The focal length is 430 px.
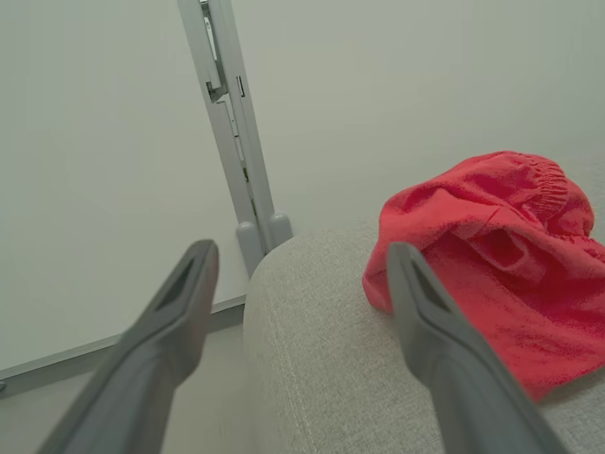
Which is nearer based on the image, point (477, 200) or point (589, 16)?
point (477, 200)

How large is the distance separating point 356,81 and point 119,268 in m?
0.559

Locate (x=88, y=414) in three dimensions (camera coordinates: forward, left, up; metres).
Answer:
(0.064, 0.033, -0.029)

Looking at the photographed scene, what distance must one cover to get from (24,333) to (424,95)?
0.887 meters

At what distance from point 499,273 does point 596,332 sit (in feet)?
0.194

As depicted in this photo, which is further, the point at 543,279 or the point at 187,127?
the point at 187,127

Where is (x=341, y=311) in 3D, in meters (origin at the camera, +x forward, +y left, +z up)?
(0.353, -0.032, -0.070)

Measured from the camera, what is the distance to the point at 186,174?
75.7cm

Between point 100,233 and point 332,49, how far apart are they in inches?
20.83

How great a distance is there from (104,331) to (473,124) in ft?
2.774

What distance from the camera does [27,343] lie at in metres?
0.789

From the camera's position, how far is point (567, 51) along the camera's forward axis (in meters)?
0.859

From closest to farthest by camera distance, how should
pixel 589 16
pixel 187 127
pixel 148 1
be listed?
pixel 148 1 → pixel 187 127 → pixel 589 16

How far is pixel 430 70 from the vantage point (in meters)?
0.799

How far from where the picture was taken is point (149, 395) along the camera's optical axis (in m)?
0.071

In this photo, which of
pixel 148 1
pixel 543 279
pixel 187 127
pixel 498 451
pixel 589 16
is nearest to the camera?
pixel 498 451

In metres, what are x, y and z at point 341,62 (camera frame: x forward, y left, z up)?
(0.750, -0.069, 0.290)

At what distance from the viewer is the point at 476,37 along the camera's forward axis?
0.798 meters

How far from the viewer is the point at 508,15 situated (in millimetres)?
797

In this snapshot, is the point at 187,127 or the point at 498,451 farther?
the point at 187,127

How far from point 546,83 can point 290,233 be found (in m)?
0.610

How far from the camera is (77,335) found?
0.813 metres

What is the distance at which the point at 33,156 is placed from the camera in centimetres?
67.3
